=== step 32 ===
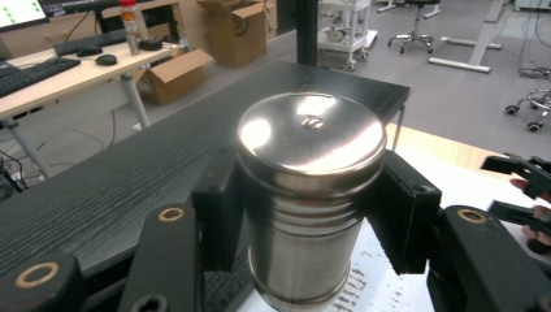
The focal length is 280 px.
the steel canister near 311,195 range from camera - 6 centimeters
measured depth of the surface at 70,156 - 176 centimeters
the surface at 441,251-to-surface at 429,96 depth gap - 204 centimeters
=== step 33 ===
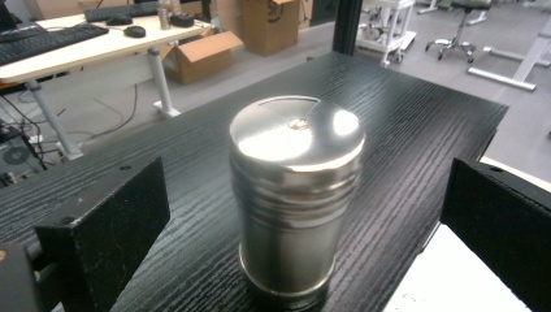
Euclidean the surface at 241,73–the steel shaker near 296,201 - 241 centimeters
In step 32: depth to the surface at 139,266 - 5 centimeters
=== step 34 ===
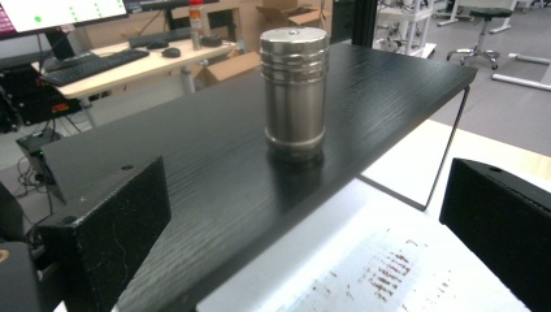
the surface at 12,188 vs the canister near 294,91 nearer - the canister near 294,91
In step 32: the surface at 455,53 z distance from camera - 274 centimeters
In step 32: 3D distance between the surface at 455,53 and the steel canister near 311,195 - 336 centimeters
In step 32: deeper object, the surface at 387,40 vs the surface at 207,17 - the surface at 387,40
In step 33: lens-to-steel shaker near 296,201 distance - 7 centimeters
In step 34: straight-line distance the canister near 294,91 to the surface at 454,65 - 28 centimeters
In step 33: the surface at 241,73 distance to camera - 236 centimeters
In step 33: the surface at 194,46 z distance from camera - 206 centimeters
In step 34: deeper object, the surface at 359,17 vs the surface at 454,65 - the surface at 359,17
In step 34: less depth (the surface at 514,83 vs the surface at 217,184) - the surface at 217,184
